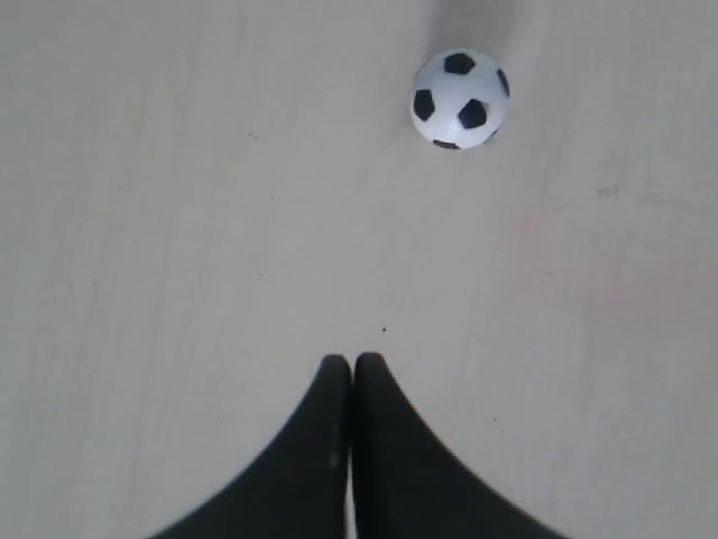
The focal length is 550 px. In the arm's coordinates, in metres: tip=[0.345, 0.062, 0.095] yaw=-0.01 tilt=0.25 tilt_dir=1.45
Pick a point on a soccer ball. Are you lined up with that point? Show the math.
Soccer ball: at (462, 97)
Where the gripper would land: (344, 298)
Gap right in the picture ≈ 0.037 m
Gap up in the picture ≈ 0.074 m
Picture right, in the arm's axes = (cos(yaw), sin(yaw)) = (cos(-0.01), sin(-0.01)) = (1.000, -0.010)
Picture up, in the arm's axes = (-sin(yaw), cos(yaw)) = (0.010, 1.000)
Move = gap right × picture right + gap up × picture up = 0.037 × (1.000, -0.010) + 0.074 × (0.010, 1.000) = (0.038, 0.074) m
Goal = tip + move = (0.345, 0.062) + (0.038, 0.074) = (0.383, 0.136) m
Length of the move = √(0.038² + 0.074²) = 0.083 m
Lined up (within 0.02 m)? 0.083 ≥ 0.02, so no
